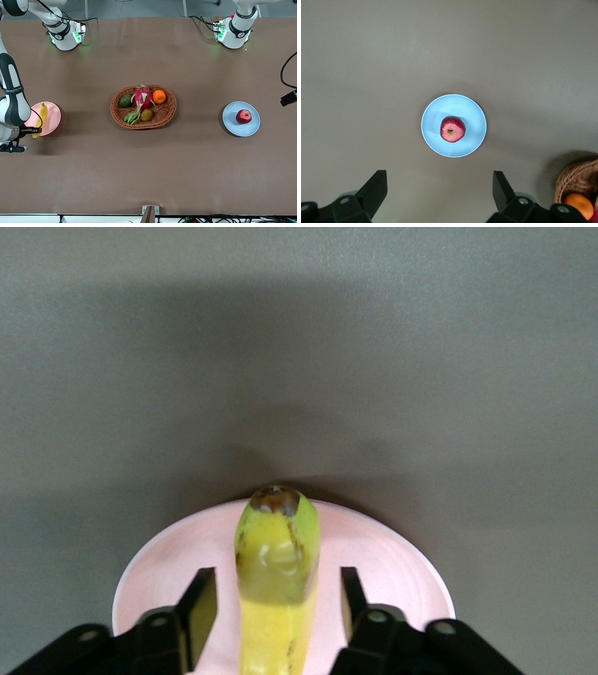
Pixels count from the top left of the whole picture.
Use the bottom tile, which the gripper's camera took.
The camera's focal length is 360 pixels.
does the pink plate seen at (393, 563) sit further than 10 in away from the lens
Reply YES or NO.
NO
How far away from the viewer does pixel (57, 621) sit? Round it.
10 in
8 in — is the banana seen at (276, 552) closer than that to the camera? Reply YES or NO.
YES
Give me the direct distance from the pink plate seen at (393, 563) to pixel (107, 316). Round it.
8 in
